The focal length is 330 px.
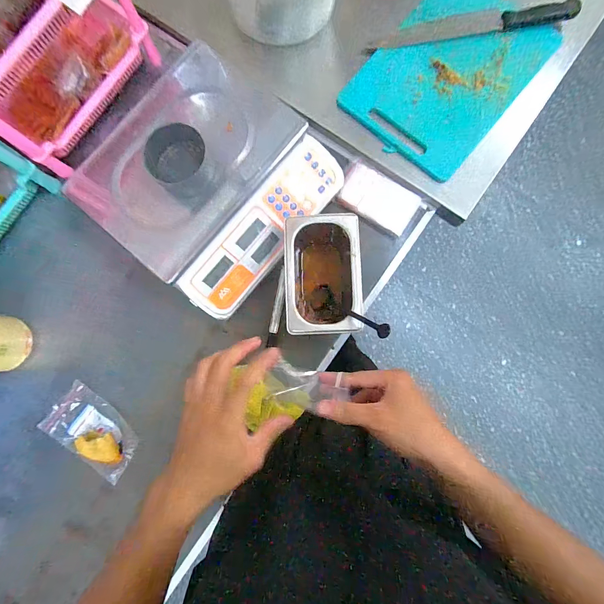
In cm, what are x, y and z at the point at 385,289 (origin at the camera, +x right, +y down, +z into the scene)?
(17.5, -2.5, 69.7)

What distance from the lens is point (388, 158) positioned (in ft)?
1.926

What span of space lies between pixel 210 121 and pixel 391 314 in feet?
1.562

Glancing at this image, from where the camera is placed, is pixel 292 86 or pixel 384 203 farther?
pixel 292 86

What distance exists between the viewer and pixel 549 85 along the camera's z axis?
58.9cm

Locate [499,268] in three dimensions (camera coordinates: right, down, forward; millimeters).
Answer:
(329, -56, 554)

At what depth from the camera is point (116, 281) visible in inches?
24.30

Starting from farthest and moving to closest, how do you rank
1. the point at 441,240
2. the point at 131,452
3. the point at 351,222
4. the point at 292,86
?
the point at 292,86 → the point at 441,240 → the point at 131,452 → the point at 351,222

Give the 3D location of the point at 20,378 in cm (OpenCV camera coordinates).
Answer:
(-48.9, 13.3, 57.9)

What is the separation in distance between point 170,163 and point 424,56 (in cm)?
47.3

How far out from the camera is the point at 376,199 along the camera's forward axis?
584 millimetres

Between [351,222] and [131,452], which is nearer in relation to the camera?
[351,222]

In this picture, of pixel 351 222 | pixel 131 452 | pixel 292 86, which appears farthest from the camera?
pixel 292 86

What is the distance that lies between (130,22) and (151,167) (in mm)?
269

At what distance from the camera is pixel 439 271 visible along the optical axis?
2.084ft

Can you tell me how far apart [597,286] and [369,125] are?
0.424 meters

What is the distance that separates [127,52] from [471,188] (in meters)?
0.637

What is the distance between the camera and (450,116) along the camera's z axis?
0.572 meters

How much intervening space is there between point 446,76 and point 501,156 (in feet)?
0.551

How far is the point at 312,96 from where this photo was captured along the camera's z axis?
2.328 ft

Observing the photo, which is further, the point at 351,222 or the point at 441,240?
the point at 441,240

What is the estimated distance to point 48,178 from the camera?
1.900 ft

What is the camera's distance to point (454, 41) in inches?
23.08
